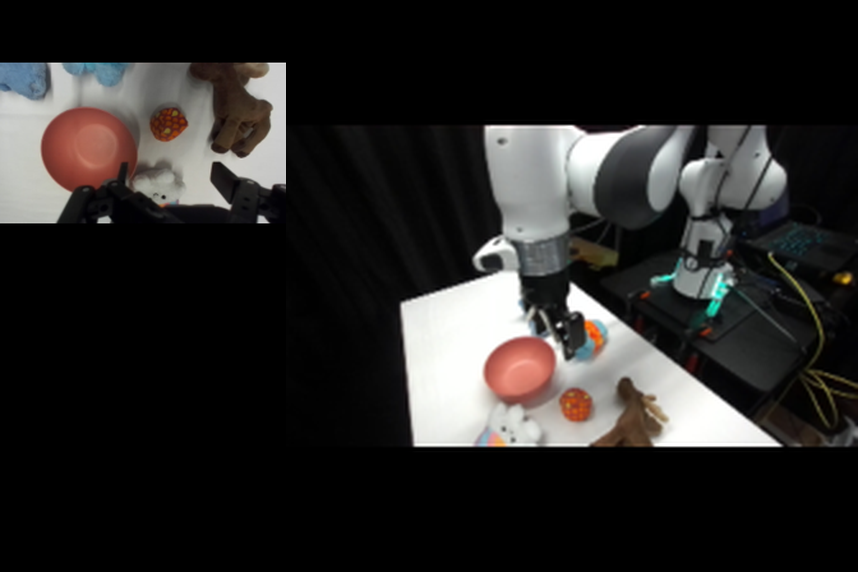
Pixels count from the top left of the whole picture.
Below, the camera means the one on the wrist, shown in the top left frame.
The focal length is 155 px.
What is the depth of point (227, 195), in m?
0.122
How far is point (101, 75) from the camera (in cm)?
23.8
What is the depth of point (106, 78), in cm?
24.0
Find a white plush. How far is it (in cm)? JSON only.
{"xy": [156, 181], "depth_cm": 31.6}
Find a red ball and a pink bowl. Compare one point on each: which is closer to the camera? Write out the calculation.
Red ball: pixel (169, 123), depth ~ 29.1 cm
Pink bowl: pixel (88, 148), depth ~ 34.2 cm
Compare the depths: 29.1 < 34.2
Closer to the camera: red ball
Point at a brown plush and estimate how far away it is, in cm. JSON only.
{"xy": [236, 109], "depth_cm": 27.2}
